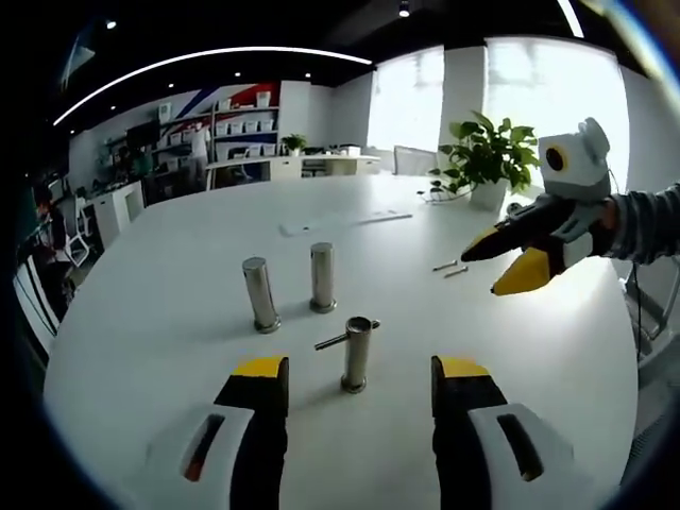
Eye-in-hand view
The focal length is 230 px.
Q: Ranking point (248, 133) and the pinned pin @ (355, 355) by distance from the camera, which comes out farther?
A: point (248, 133)
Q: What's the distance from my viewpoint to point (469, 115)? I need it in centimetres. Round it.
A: 203
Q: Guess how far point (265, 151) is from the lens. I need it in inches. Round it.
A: 172
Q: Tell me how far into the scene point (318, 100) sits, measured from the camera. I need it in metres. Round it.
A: 4.47
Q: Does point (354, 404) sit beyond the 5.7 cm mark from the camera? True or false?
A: True
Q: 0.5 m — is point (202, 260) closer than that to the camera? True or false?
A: True
